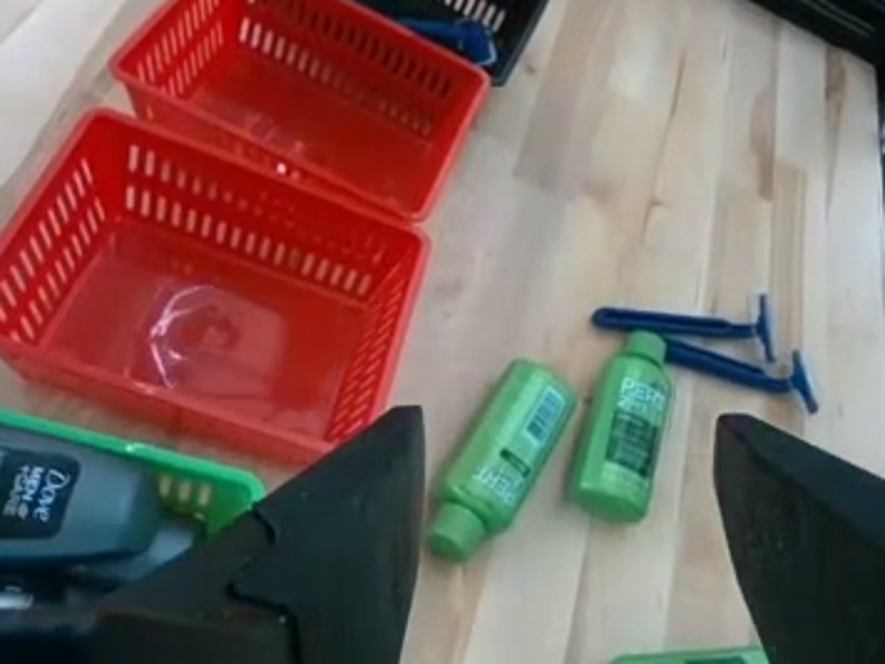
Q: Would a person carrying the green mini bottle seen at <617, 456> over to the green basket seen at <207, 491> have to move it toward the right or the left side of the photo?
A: Left
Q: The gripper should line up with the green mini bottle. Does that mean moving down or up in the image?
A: Down
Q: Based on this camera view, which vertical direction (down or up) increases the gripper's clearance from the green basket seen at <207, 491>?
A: Up
